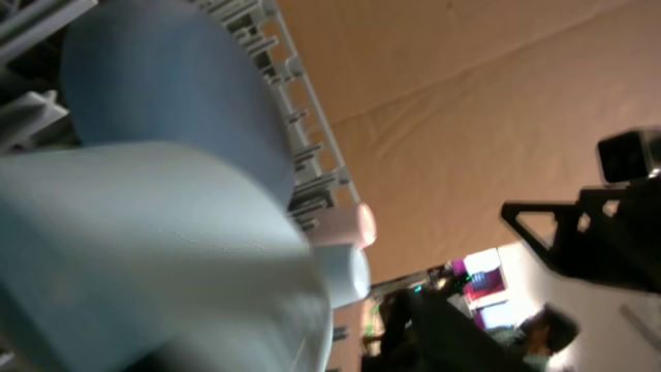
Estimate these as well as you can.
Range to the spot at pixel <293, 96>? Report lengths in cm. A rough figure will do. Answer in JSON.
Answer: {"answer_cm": 54}
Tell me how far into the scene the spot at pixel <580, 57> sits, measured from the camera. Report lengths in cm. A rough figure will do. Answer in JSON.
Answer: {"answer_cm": 61}
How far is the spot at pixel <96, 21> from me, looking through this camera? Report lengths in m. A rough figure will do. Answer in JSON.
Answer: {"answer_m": 0.18}
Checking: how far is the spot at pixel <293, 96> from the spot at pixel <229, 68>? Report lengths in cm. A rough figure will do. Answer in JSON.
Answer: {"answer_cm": 30}
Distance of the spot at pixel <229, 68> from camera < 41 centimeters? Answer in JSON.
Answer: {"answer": true}
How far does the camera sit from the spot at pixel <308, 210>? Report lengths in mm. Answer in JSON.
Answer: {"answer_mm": 501}
